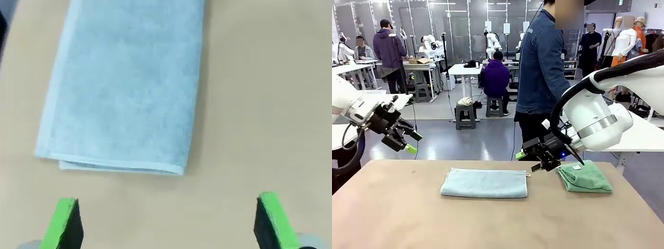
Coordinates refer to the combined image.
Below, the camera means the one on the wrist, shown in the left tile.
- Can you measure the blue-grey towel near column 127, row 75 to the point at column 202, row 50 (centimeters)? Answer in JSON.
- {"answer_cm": 10}
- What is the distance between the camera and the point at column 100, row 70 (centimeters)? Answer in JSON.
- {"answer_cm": 40}
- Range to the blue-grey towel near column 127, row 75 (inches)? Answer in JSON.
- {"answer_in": 16}
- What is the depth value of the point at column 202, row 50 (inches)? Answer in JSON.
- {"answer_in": 16}
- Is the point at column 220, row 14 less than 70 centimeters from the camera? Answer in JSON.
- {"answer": true}
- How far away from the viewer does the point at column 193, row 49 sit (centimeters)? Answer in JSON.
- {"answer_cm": 39}
